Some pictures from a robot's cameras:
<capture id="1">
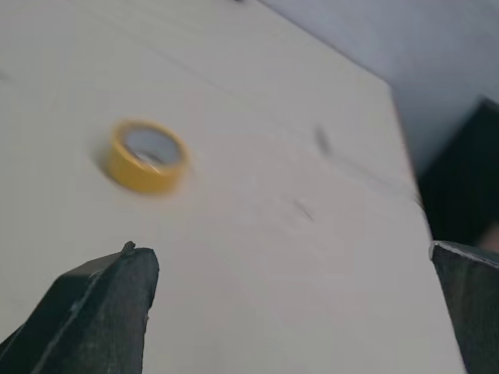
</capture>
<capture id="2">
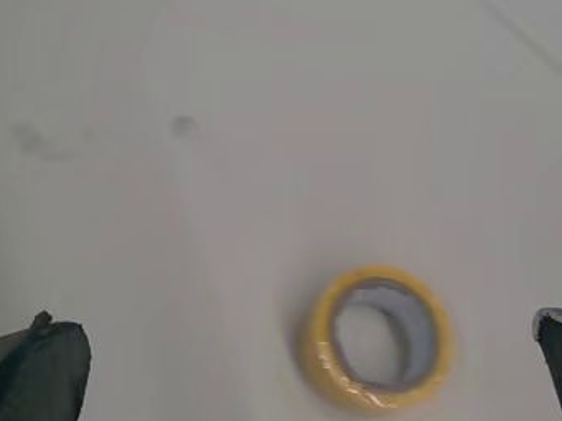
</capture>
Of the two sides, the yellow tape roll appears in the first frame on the left.
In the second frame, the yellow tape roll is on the right.
